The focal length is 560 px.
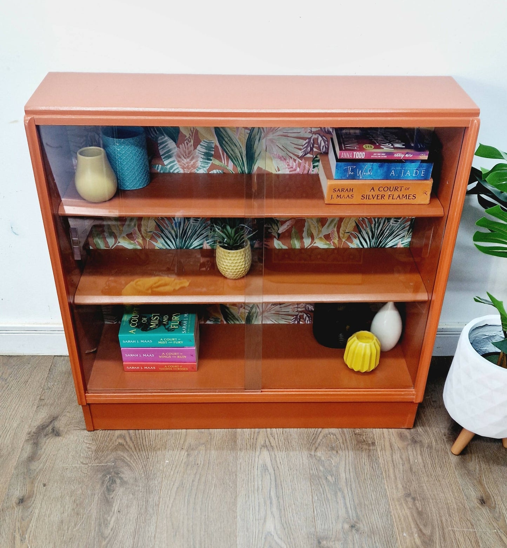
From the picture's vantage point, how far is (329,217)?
1.54m

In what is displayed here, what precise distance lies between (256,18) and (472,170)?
719mm

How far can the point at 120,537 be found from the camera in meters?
1.56

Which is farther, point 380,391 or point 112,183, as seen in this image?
point 380,391

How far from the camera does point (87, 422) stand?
184cm

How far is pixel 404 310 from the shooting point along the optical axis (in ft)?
5.93

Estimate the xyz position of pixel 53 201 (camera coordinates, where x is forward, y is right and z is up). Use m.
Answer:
(1.46, -0.52, 0.19)

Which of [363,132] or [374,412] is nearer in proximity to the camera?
[363,132]

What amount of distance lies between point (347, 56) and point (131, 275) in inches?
35.1

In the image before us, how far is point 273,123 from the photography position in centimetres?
136

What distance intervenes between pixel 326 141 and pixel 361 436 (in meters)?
0.97

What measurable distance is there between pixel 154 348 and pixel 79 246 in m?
0.42

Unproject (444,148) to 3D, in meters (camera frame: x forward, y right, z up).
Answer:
(1.49, 0.51, 0.33)

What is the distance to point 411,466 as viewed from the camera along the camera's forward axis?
5.81 ft

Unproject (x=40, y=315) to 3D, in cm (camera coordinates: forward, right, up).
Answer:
(209, -80, -15)

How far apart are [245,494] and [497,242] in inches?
40.3

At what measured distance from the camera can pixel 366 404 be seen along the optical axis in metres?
1.85

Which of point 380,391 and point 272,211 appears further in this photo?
point 380,391

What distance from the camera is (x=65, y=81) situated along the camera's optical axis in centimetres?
150

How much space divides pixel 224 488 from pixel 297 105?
1.13 m

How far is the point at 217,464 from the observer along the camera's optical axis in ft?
5.79
